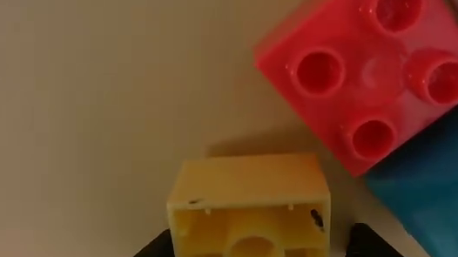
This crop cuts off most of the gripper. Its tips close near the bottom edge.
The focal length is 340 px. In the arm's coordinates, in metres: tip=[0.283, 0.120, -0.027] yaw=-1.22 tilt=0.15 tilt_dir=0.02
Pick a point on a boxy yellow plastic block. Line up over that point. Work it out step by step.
Boxy yellow plastic block: pixel (249, 178)
Going straight down, the gripper lands at: (266, 245)
Gap right in the image ~ -0.004 m
Gap up in the image ~ 0.027 m
Image right, in the arm's axes = (cos(yaw), sin(yaw)) = (cos(-1.22), sin(-1.22)) = (0.344, -0.939)
Image up, in the arm's axes = (-sin(yaw), cos(yaw)) = (0.939, 0.344)
Move = gap right * image right + gap up * image up = -0.004 * (0.344, -0.939) + 0.027 * (0.939, 0.344) = (0.024, 0.013) m
New position = tip + move = (0.283, 0.120) + (0.024, 0.013) = (0.307, 0.133) m
Distance to move = sqrt(0.024**2 + 0.013**2) = 0.027 m
Lined up before the move (within 0.02 m)? 0.027 >= 0.02, so no
